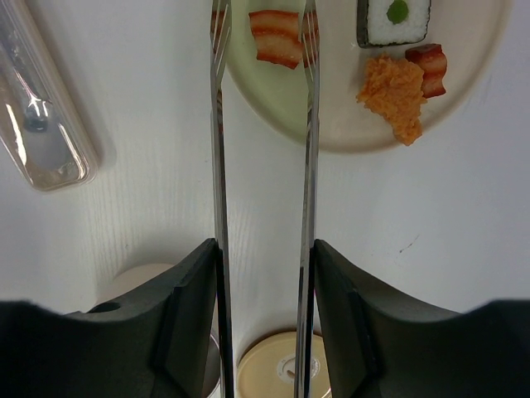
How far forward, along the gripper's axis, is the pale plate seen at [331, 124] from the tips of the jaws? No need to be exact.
13 cm
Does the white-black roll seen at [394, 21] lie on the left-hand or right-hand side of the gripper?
Right
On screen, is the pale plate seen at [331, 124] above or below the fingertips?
Above
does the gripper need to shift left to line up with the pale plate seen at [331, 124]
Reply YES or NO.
NO
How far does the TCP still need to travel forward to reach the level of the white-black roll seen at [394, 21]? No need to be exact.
14 cm
